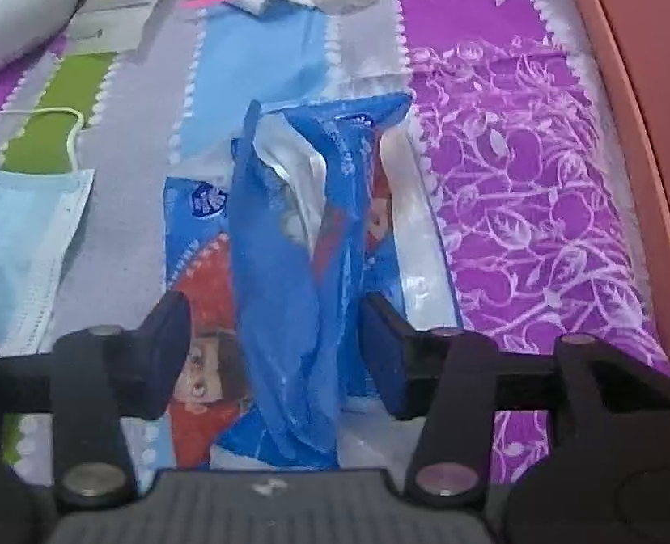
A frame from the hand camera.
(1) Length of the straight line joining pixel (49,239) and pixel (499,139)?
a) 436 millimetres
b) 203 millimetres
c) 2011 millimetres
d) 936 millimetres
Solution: b) 203 millimetres
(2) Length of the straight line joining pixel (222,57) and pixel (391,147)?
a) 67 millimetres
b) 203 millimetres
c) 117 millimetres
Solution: c) 117 millimetres
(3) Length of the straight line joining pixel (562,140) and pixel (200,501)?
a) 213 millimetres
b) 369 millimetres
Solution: a) 213 millimetres
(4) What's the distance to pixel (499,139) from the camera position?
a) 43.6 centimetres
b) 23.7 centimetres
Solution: b) 23.7 centimetres
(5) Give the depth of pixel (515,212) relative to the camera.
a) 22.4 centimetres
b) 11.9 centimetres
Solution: a) 22.4 centimetres
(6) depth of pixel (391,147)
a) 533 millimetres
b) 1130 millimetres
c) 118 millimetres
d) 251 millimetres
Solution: d) 251 millimetres
